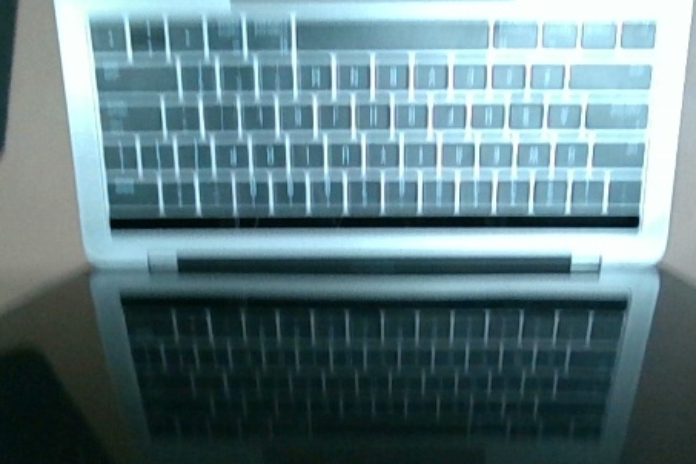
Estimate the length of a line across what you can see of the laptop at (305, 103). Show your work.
Actual size ≈ 30.1 cm
Opposite edges: (68, 103), (681, 103)
Size in the image = 681 - 68 = 613 px
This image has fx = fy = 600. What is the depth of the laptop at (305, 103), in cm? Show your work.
Depth = focal length · actual size / size in the image = 600 · 30.1 / 613 = 29.5 cm
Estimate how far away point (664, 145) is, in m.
0.293
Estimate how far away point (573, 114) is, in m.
0.290
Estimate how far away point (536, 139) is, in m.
0.292
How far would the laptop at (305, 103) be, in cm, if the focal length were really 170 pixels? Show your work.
Depth = focal length · actual size / size in the image = 170 · 30.1 / 613 = 8.3 cm
